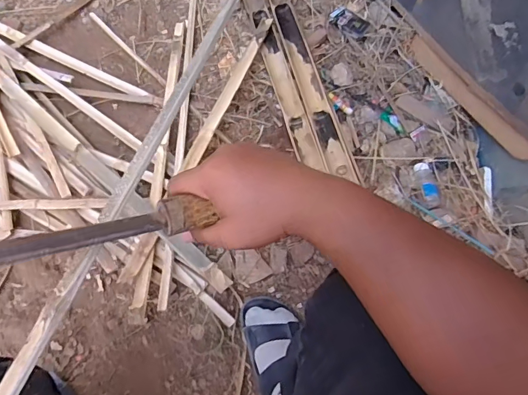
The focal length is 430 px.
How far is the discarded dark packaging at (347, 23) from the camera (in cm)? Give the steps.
Edges: (329, 14), (365, 37)
Real size ~ 11.4 cm
Size in the image = sqrt((365 - 329)**2 + (37 - 14)**2) = 43 px
Distance from the camera = focal length * real size / size in the image = 430 * 11.4 / 43 = 114.0 cm
